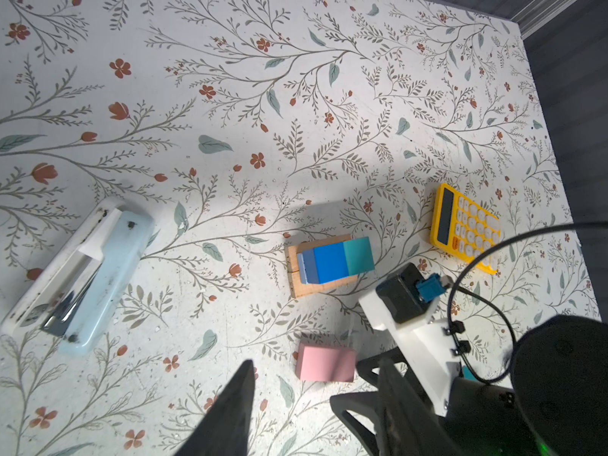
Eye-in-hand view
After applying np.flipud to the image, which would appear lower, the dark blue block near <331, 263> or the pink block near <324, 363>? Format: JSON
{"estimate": "the dark blue block"}
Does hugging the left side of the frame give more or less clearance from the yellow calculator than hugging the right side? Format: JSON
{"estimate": "more"}
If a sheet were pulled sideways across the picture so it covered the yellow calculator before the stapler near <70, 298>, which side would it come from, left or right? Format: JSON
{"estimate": "right"}
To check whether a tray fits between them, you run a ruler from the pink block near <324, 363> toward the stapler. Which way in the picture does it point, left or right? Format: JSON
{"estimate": "left"}
